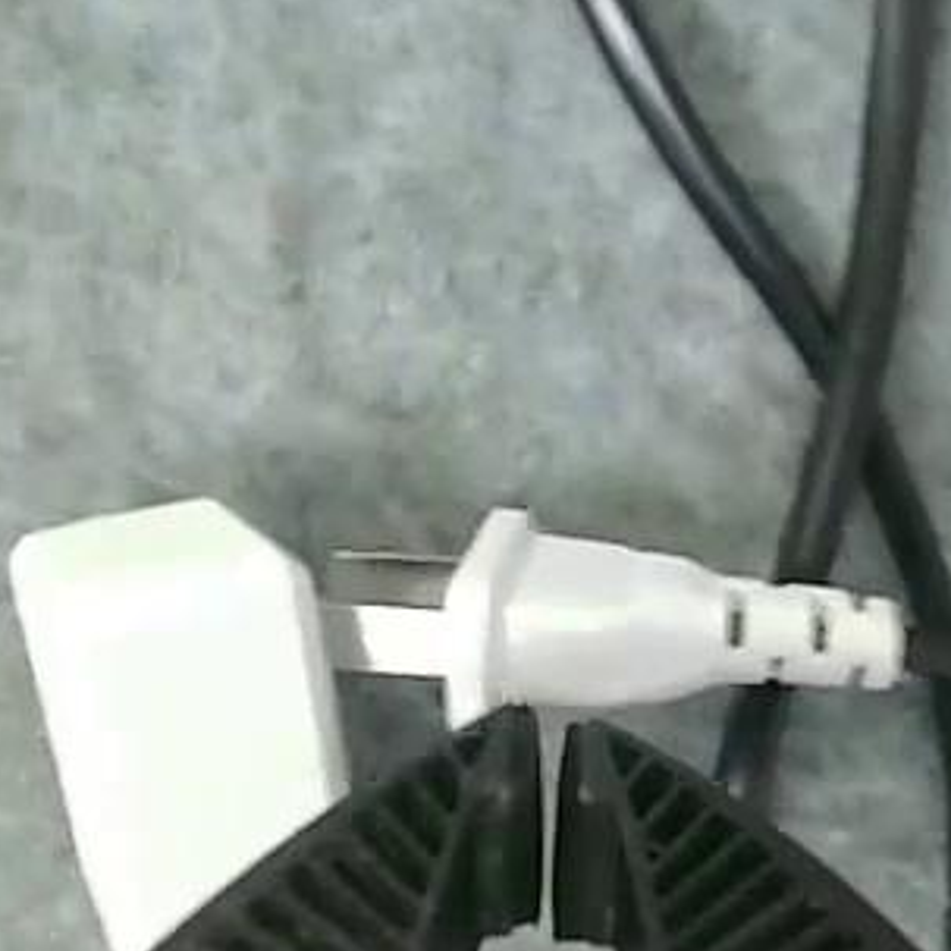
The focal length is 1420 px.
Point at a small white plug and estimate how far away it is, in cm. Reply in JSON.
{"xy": [171, 623], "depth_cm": 12.9}
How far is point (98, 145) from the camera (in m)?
0.16
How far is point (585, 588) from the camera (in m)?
0.14
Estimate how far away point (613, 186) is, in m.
0.15
